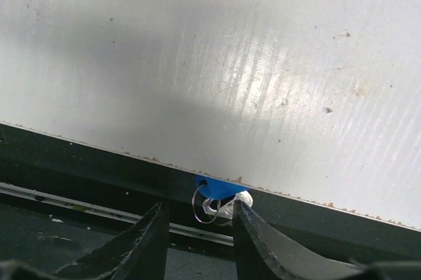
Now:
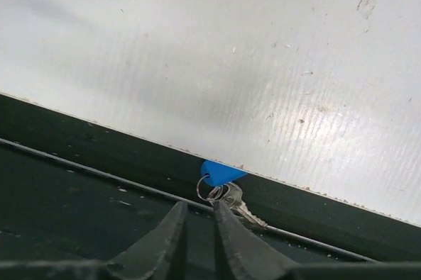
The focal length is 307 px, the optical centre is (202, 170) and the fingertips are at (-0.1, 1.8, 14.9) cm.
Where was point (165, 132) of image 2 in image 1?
[115, 133]
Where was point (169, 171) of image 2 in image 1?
[131, 184]
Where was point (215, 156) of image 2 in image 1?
[199, 165]
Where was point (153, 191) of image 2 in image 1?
[107, 213]
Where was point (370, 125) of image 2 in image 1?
out of view
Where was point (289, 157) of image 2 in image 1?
[308, 162]
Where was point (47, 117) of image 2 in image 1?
out of view
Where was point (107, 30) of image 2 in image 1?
out of view
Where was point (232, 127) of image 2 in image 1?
[225, 122]
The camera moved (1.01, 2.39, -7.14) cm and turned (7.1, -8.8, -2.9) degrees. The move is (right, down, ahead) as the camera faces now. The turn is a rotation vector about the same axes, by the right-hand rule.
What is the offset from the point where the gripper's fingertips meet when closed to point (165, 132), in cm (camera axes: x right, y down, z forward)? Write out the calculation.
Same point in image 1: (115, 133)
Lens distortion: small
Without the rotation = (115, 133) rotated by (-7.1, 8.8, 2.9) degrees = (166, 169)
Disparity in y = 169 - 132 = 37 px
Pixels from centre = 169 - 170 = -1 px
Depth = (focal length * move down - pixels from centre * move ahead) / disparity = (307 * 2.39 - (-1) * (-7.14)) / 37 = (733.73 - 7.14) / 37 = 726.59 / 37 = 19.6 cm
Right of the camera = (x - centre x) * depth / focal length = (165 - 202) * 19.6 / 307 = -2.4 cm
Down from the camera = (y - centre y) * depth / focal length = (132 - 170) * 19.6 / 307 = -2.4 cm
Offset = (right, down, depth) - fingertips = (-2.4, -2.4, 19.6) - (-0.1, 1.8, 14.9) = (-2.3, -4.2, 4.7) cm
Would the fingertips close on that exact spot? no
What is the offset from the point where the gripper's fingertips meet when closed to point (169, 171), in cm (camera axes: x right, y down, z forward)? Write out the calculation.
Same point in image 1: (131, 184)
Lens distortion: small
Without the rotation = (131, 184) rotated by (-7.1, 8.8, 2.9) degrees = (177, 219)
Disparity in y = 219 - 171 = 48 px
Pixels from centre = 219 - 170 = 49 px
Depth = (focal length * move down - pixels from centre * move ahead) / disparity = (307 * 2.39 - 49 * (-7.14)) / 48 = (733.73 - (-349.86)) / 48 = 1083.59 / 48 = 22.6 cm
Right of the camera = (x - centre x) * depth / focal length = (169 - 202) * 22.6 / 307 = -2.4 cm
Down from the camera = (y - centre y) * depth / focal length = (171 - 170) * 22.6 / 307 = 0.1 cm
Offset = (right, down, depth) - fingertips = (-2.4, 0.1, 22.6) - (-0.1, 1.8, 14.9) = (-2.3, -1.7, 7.7) cm
Would the fingertips close on that exact spot? no
